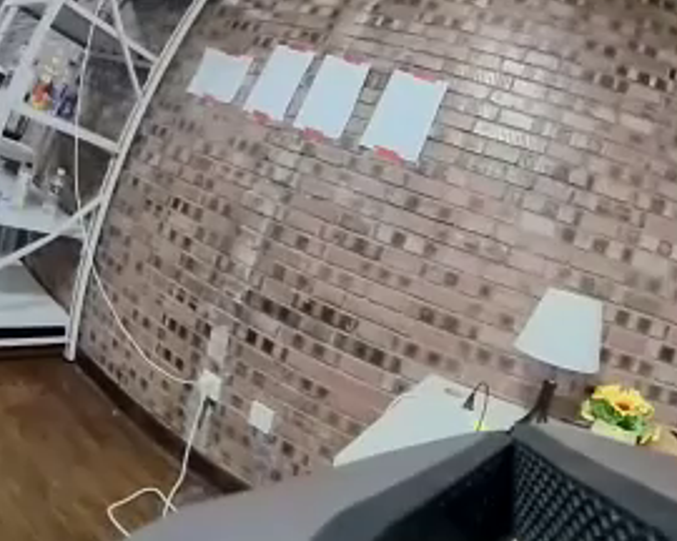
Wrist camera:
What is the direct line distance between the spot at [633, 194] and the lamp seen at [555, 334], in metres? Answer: about 0.533 m
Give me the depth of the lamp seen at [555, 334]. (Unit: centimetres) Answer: about 72.4 cm
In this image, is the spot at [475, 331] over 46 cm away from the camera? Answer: yes
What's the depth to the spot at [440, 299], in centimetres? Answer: about 108.7 cm
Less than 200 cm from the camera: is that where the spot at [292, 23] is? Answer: yes
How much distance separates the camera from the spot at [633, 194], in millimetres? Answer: about 840 mm
